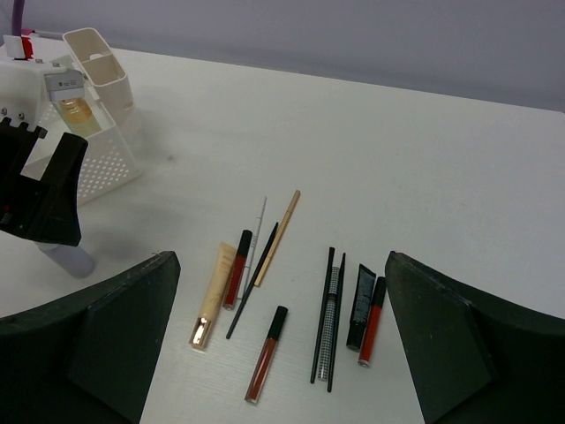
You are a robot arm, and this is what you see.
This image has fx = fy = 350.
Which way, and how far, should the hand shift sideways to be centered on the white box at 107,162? Approximately 9.3in left.
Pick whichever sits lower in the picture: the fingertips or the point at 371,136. In the picture, the fingertips appear lower than the point at 371,136.
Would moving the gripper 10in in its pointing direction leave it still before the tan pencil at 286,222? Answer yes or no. No.
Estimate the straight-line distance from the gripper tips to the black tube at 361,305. That's about 10.7in.
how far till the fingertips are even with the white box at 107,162 About 10.8in.
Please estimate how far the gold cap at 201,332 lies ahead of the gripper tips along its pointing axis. About 2.6in, forward only.
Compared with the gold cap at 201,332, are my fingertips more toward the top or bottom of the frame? The fingertips are closer to the top edge than the gold cap at 201,332.
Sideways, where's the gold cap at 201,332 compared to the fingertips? It's 3.4in left.
